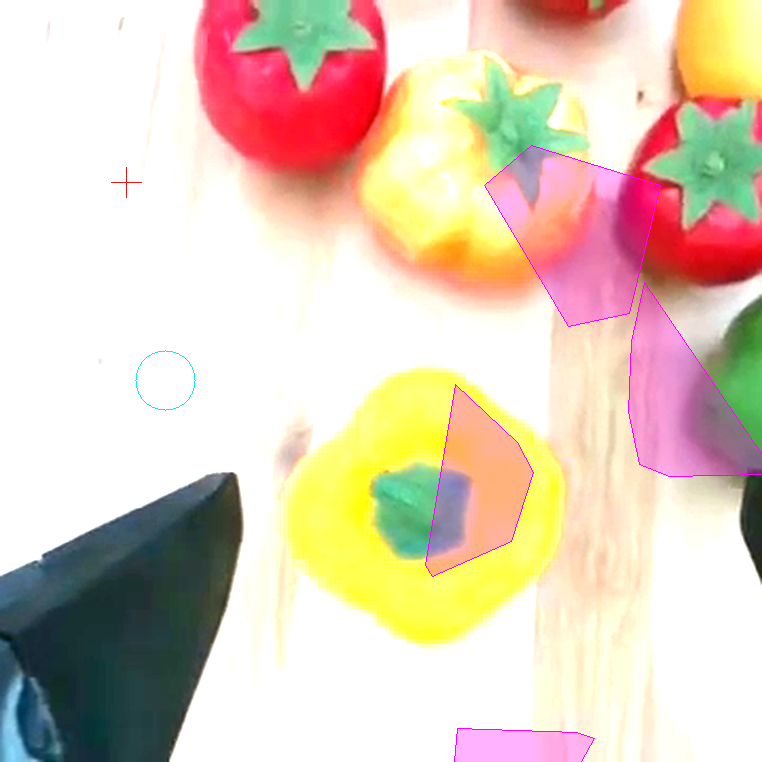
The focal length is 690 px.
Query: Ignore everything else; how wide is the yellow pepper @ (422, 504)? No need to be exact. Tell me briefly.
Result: The yellow pepper @ (422, 504) is roughly 3 inches across.
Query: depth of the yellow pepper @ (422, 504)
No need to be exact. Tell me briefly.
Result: Along the camera's viewing axis, the yellow pepper @ (422, 504) is 7 inches out.
